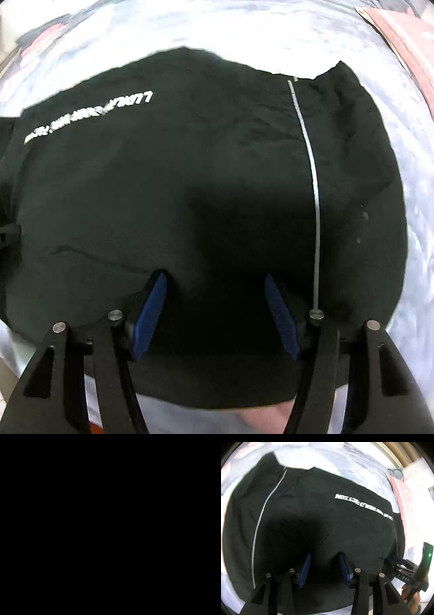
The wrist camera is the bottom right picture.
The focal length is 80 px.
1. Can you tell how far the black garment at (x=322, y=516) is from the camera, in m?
Around 0.125 meters.
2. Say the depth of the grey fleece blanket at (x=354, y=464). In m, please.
Close to 0.339 meters.
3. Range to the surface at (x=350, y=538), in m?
It's about 0.133 meters away.
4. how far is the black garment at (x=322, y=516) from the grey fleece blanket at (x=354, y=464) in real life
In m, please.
They're about 0.468 meters apart.
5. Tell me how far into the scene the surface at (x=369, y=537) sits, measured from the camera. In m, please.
0.147 meters from the camera.
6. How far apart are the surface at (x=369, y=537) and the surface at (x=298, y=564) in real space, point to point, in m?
Close to 0.135 meters.
